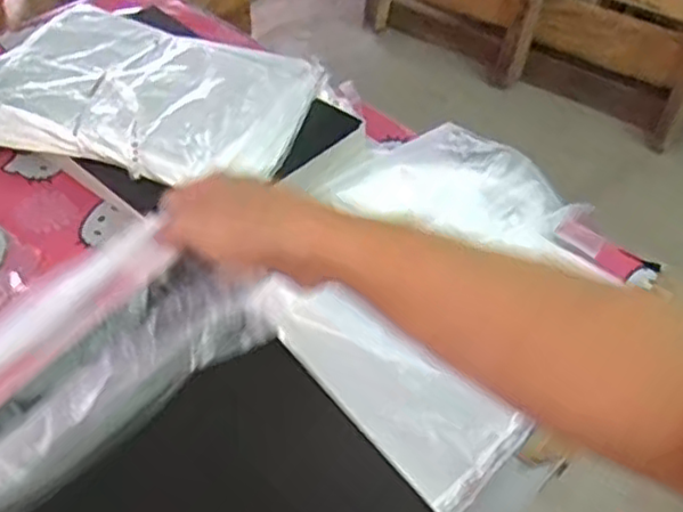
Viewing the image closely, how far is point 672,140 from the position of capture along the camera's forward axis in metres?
1.781

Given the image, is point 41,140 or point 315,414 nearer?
point 315,414

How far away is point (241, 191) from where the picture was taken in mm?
401

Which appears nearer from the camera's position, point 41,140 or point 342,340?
point 342,340

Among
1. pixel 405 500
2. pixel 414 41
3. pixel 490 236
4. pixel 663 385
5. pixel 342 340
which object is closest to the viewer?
pixel 663 385

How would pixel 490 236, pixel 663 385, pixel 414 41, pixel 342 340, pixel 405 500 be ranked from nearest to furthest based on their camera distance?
pixel 663 385 → pixel 405 500 → pixel 342 340 → pixel 490 236 → pixel 414 41

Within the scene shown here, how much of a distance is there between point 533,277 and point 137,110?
1.760ft

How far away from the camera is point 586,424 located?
15.07 inches

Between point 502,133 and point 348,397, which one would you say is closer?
point 348,397

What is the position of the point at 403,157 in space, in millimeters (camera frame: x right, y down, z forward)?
(61, -98, 747)

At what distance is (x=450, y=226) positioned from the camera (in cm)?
75.9

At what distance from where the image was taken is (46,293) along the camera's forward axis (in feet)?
2.129

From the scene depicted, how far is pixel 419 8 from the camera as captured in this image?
2.153 metres

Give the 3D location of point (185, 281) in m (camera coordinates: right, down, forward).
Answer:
(-0.092, 0.015, 0.437)

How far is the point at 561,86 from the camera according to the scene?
2.045 m

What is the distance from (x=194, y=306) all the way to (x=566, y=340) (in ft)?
0.672

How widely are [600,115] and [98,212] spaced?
5.305ft

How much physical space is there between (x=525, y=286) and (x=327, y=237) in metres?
0.104

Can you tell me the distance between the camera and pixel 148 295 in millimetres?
437

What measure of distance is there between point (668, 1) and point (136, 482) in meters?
1.840

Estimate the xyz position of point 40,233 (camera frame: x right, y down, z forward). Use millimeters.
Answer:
(-309, -23, 757)

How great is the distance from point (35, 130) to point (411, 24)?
1.594m

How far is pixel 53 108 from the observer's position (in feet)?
2.573
